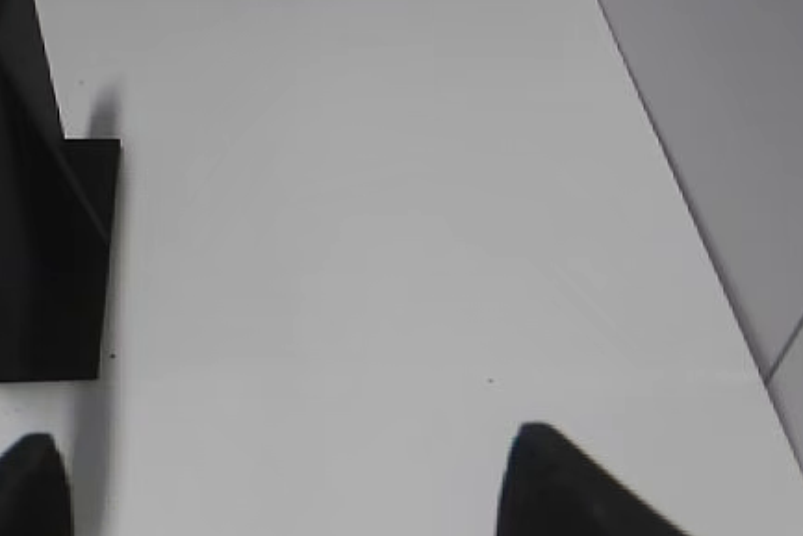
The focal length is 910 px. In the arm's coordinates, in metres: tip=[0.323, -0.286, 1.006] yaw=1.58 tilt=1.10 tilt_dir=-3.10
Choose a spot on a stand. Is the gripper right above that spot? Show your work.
Stand: pixel (19, 227)
Where the gripper would land: below the picture
Error right in the picture ≈ -0.121 m
Error up in the picture ≈ 0.217 m
Picture right, in the arm's axes = (cos(yaw), sin(yaw)) = (cos(1.58), sin(1.58)) = (-0.009, 1.000)
Picture up, in the arm's axes = (-sin(yaw), cos(yaw)) = (-1.000, -0.009)
Move = error right × picture right + error up × picture up = -0.121 × (-0.009, 1.000) + 0.217 × (-1.000, -0.009) = (-0.216, -0.123) m
Goal = tip + move = (0.323, -0.286) + (-0.216, -0.123) = (0.107, -0.409) m
Distance to move = √((-0.216)² + (-0.123)²) = 0.249 m
Lined up (within 0.02 m)? 0.249 ≥ 0.02, so no
